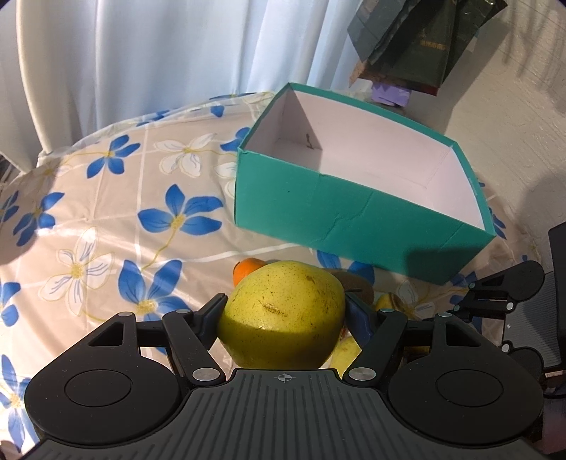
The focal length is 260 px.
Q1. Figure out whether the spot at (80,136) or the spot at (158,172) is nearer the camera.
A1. The spot at (158,172).

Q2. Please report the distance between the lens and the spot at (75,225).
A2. 26.8 cm.

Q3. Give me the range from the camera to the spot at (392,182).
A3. 41.2 cm.

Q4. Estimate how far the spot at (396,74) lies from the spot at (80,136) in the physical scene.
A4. 64.2 cm.

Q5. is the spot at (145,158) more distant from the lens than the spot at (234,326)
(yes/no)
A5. Yes.

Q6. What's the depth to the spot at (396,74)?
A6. 40.2 cm.

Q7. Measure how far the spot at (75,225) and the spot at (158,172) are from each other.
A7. 14.3 cm.

